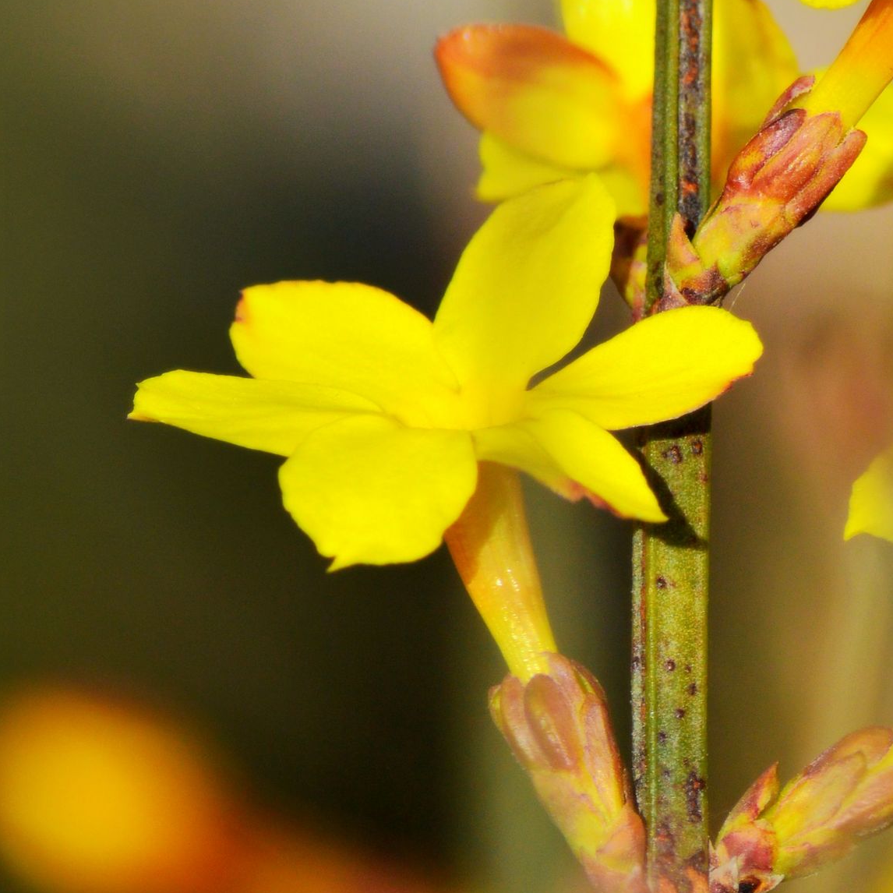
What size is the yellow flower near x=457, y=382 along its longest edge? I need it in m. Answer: about 0.02m
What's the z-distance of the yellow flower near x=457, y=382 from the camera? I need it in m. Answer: about 0.07m
